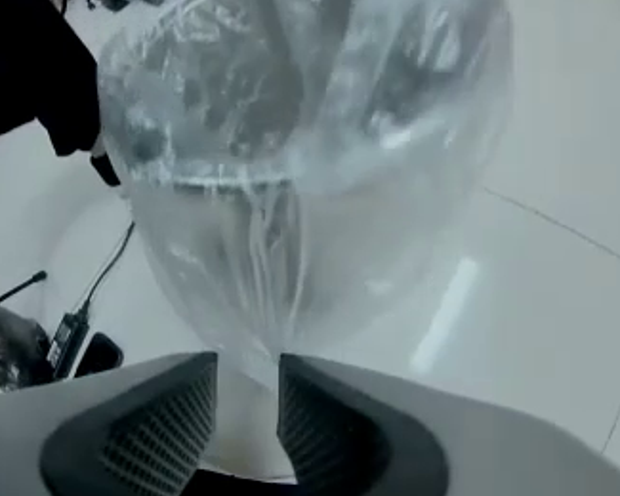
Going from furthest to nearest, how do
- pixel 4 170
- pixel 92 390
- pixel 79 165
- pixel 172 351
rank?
pixel 4 170 > pixel 79 165 > pixel 172 351 > pixel 92 390

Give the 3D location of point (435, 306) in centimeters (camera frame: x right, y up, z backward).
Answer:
(15.7, -7.3, -35.7)

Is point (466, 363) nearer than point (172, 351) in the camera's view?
Yes

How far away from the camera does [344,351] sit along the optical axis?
0.35 meters

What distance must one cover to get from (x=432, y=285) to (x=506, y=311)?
0.10 metres

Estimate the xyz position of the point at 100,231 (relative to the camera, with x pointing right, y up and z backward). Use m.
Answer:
(-0.437, 0.026, -0.501)

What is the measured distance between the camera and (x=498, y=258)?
360 millimetres

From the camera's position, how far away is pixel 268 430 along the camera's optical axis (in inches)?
13.10

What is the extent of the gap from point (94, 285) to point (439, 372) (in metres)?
0.58

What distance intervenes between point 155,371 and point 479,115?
0.54m

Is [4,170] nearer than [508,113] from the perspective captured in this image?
No

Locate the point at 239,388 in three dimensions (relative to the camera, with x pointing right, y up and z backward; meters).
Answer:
(-0.087, -0.187, -0.357)

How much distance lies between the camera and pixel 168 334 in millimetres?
404

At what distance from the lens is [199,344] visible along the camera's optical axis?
39.4cm

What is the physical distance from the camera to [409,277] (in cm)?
37.2

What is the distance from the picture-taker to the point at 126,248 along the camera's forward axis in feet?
1.56

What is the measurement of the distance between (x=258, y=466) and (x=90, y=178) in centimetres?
70.5

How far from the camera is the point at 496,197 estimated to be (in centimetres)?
38.5

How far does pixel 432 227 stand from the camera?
1.265 ft

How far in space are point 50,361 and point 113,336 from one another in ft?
0.48

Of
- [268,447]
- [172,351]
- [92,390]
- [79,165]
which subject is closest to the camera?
[92,390]

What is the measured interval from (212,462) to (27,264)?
0.65 metres

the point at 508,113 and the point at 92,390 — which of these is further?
the point at 508,113
